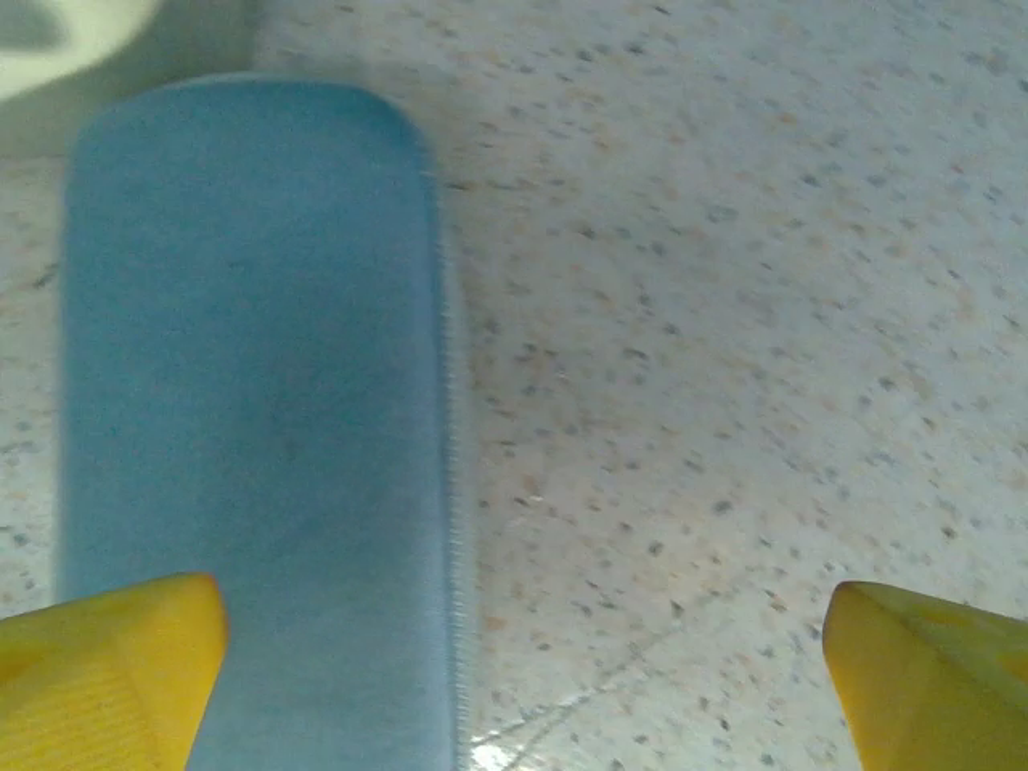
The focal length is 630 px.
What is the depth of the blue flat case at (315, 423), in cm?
12.0
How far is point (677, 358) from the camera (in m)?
0.150
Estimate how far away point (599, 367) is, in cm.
15.1
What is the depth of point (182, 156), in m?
0.117
